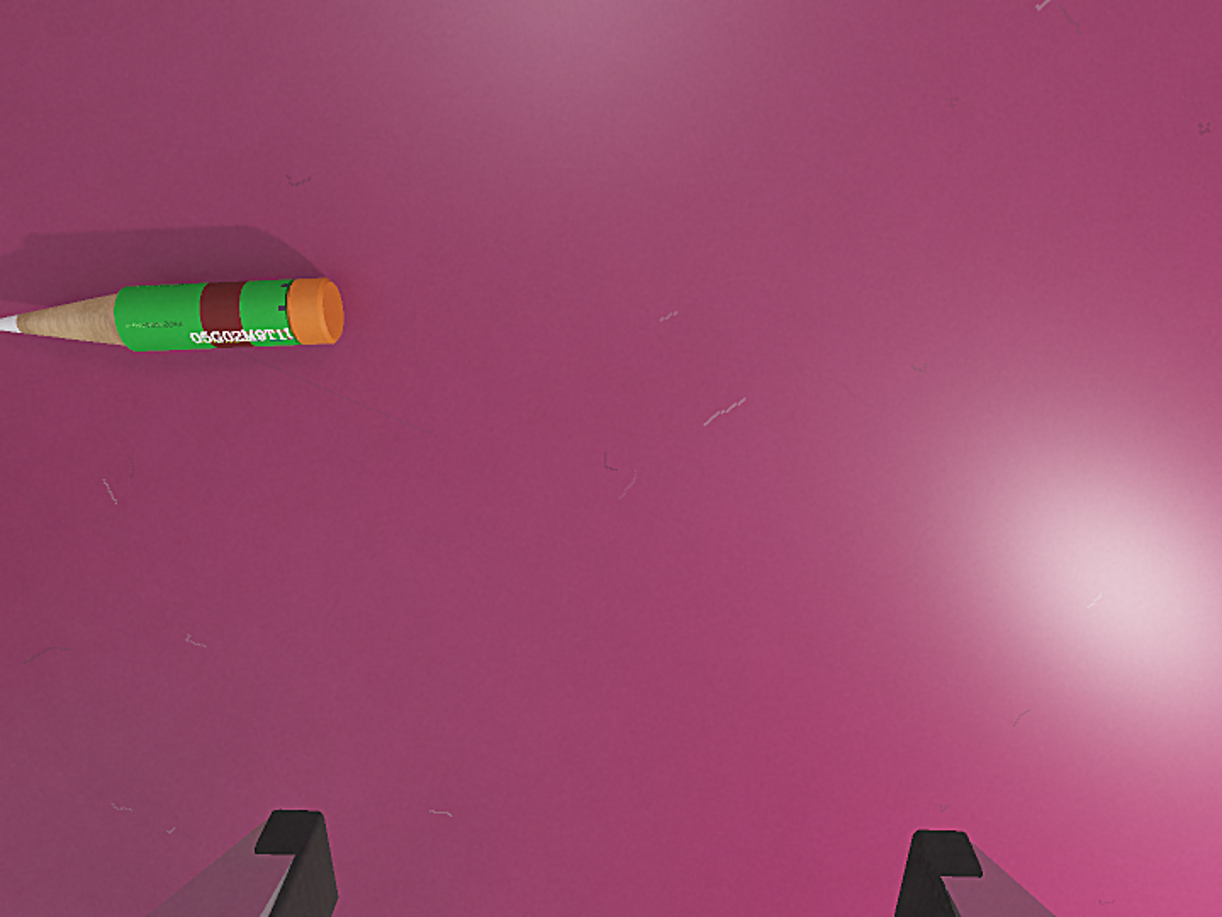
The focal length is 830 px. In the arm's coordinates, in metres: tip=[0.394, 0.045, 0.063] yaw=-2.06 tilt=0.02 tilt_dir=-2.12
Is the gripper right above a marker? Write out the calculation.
Marker: pixel (197, 316)
Spot straight below the gripper: (618, 452)
Error right in the image: about -0.109 m
Error up in the image: about 0.044 m
Image right, in the arm's axes = (cos(yaw), sin(yaw)) = (cos(-2.06), sin(-2.06)) = (-0.470, -0.883)
Image up, in the arm's axes = (-sin(yaw), cos(yaw)) = (0.883, -0.470)
Move = error right * image right + error up * image up = -0.109 * (-0.470, -0.883) + 0.044 * (0.883, -0.470) = (0.090, 0.076) m
Target = tip + move = (0.394, 0.045) + (0.090, 0.076) = (0.484, 0.121) m
Distance to move = sqrt(0.090^2 + 0.076^2) = 0.118 m
Lined up (within 0.02 m)? 0.118 >= 0.02, so no
